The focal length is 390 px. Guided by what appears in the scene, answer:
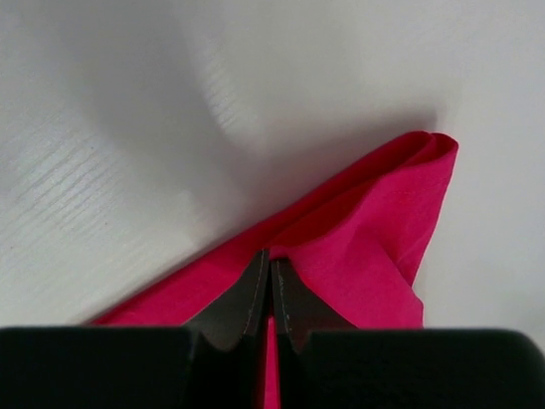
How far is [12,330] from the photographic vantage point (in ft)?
0.112

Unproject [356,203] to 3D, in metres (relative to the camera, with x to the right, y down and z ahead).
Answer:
(0.037, 0.000, 0.172)

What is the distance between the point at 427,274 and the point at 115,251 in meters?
0.218

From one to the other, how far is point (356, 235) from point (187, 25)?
117 millimetres

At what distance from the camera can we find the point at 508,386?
30mm

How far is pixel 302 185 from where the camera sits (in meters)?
0.177

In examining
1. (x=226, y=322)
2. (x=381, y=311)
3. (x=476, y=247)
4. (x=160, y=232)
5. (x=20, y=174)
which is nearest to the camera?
(x=226, y=322)

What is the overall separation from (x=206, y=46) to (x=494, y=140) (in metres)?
0.175

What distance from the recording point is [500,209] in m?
0.270

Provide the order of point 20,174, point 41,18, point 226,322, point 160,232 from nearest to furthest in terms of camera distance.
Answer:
point 226,322
point 41,18
point 20,174
point 160,232

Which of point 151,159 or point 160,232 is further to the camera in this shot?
point 160,232

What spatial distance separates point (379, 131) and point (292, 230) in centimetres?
5.9

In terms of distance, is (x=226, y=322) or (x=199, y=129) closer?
(x=226, y=322)

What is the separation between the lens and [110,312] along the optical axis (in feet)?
0.578

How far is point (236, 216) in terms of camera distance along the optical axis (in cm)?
17.2

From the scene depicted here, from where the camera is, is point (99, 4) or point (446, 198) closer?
point (99, 4)

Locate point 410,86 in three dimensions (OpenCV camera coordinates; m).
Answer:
(0.059, -0.051, 0.167)

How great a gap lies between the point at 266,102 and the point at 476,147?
13.5 cm

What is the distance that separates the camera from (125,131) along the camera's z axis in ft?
0.427

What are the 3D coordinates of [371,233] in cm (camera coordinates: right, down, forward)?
(4.9, 1.4, 19.3)

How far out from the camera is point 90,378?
0.101ft

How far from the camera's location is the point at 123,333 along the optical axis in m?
0.033

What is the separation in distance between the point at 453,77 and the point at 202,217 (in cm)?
12.8
